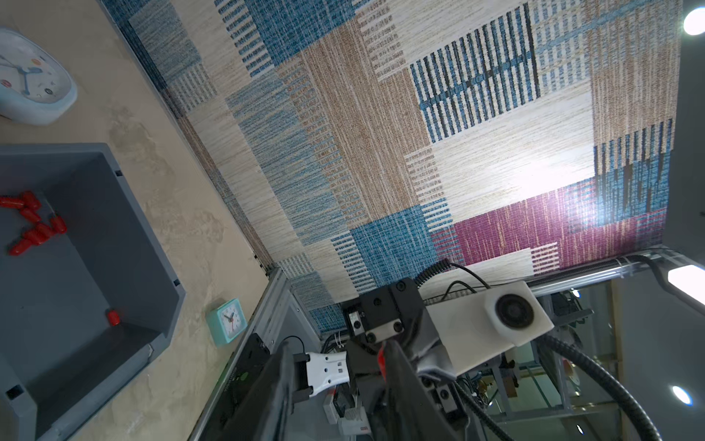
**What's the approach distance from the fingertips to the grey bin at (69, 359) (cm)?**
Approximately 11.7 centimeters.

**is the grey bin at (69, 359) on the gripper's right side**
No.

